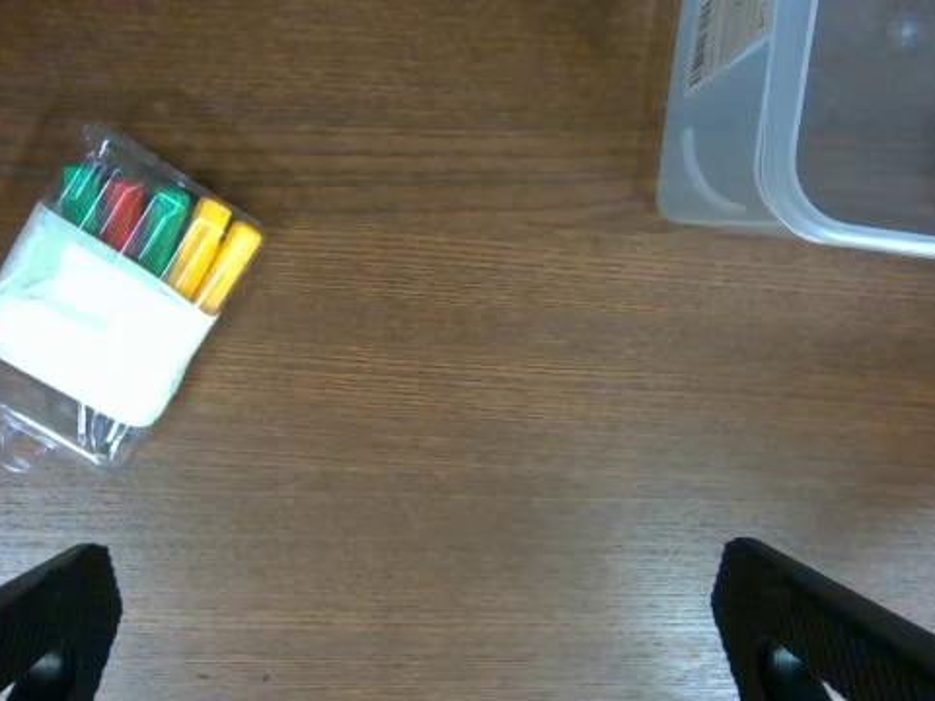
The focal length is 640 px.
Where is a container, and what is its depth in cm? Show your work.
Location: (96, 314)
Edge pixels: (3, 266), (183, 370)
Size in the image = sqrt((183 - 3)^2 + (370 - 266)^2) = 208 px
Physical size: about 6.8 cm
Depth = focal length * physical size / size in the image = 640 * 6.8 / 208 = 20.9 cm
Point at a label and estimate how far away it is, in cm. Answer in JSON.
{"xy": [719, 30], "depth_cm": 20.8}
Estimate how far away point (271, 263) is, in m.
0.244
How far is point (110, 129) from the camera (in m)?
0.236
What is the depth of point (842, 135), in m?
0.244
